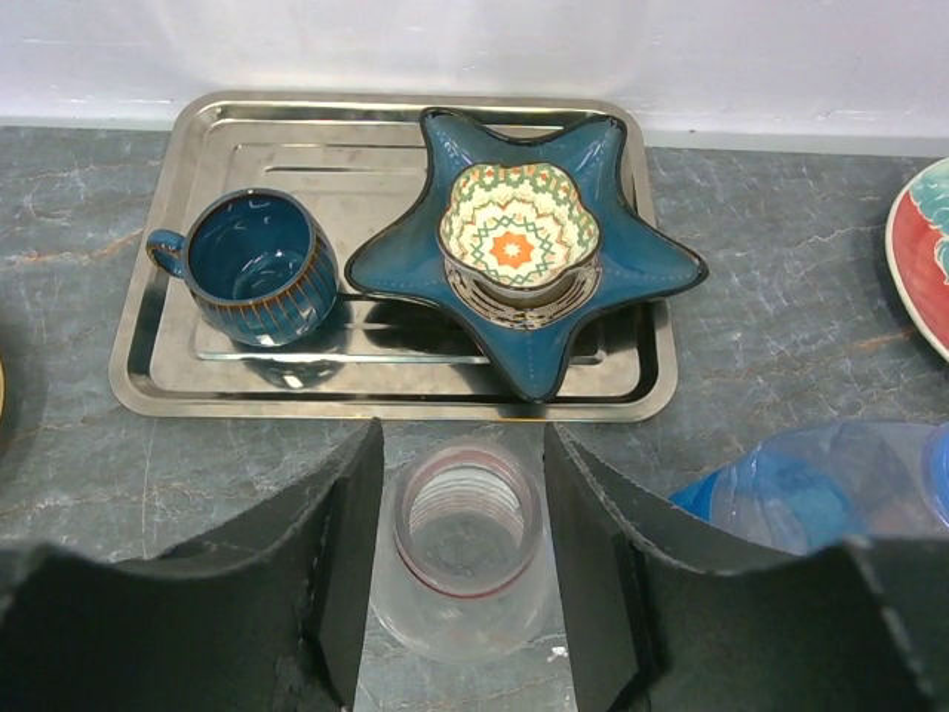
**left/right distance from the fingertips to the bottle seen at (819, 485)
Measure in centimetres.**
Right by 11.1cm.

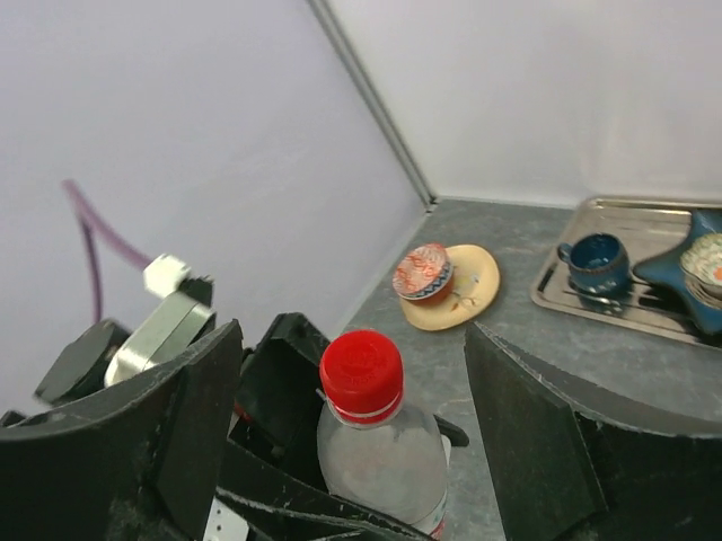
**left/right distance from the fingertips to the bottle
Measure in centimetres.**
Right by 1.3cm.

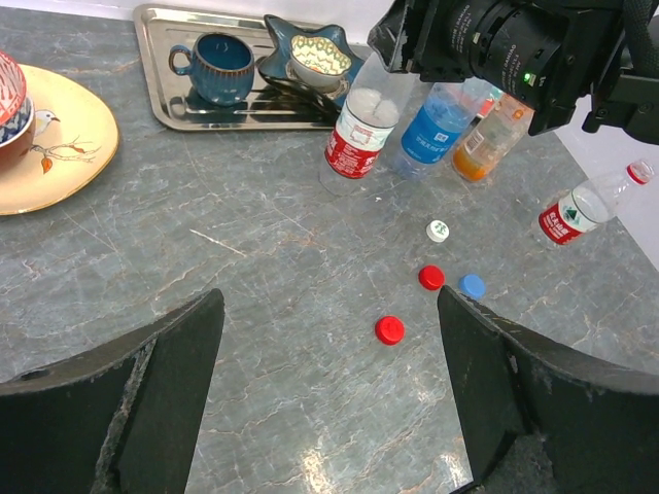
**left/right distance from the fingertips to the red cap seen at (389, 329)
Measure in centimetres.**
Right by 6.2cm.

